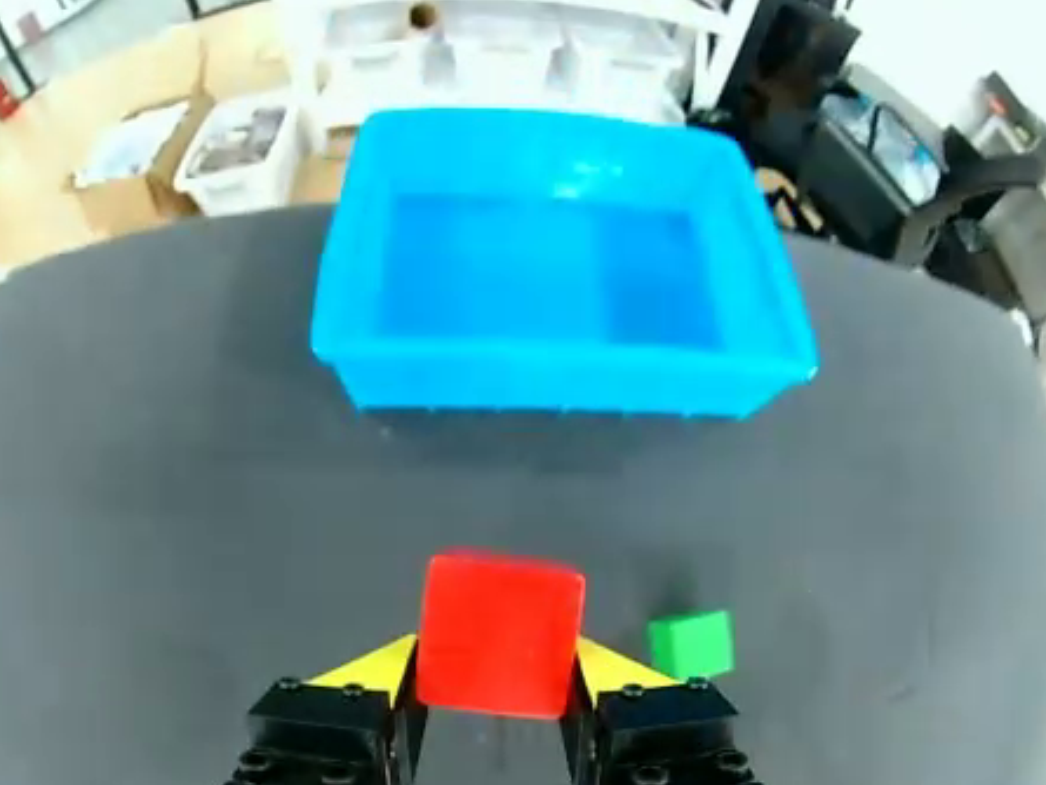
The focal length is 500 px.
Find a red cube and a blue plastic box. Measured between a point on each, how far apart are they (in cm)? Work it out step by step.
Red cube: at (501, 616), depth ~ 9.8 cm
Blue plastic box: at (523, 259), depth ~ 28.3 cm
Difference in the image plane ~ 15.1 cm
Depth difference = 28.3 - 9.8 = 18.5 cm
Straight-line distance = sqrt(difference in the image plane**2 + depth difference**2) = sqrt(15.1**2 + 18.5**2) = 23.9 cm
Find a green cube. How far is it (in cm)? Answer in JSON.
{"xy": [689, 642], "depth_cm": 19.9}
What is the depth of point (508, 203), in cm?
29.4
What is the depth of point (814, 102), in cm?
101.3
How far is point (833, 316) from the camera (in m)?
0.296
